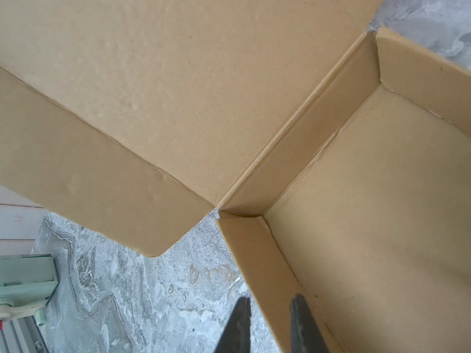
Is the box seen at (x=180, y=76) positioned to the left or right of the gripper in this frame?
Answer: left
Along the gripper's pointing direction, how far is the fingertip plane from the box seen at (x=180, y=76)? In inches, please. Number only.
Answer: 3.0
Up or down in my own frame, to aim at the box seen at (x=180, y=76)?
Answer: up
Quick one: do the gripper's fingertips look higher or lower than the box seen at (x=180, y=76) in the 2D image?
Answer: lower
